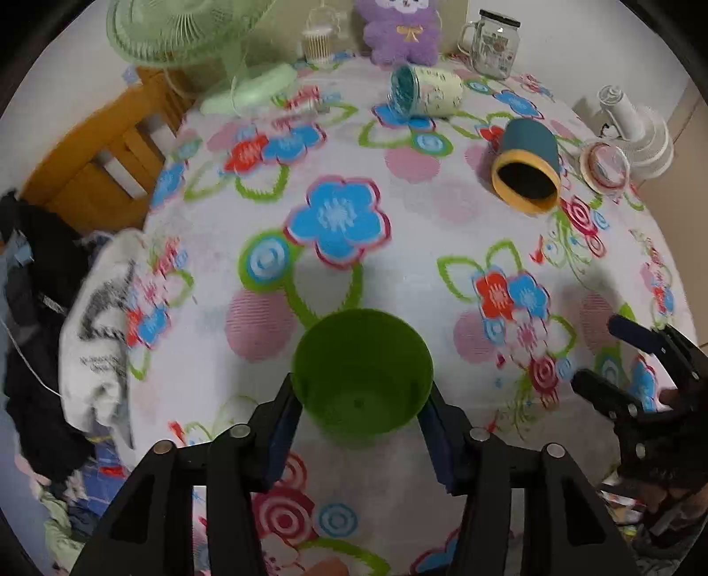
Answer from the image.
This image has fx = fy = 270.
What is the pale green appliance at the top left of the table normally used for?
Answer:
It is used to blow air and keep people cool.
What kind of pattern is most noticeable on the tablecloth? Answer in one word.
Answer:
Floral
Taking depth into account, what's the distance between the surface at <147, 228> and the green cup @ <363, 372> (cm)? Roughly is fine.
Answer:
Roughly 29 cm
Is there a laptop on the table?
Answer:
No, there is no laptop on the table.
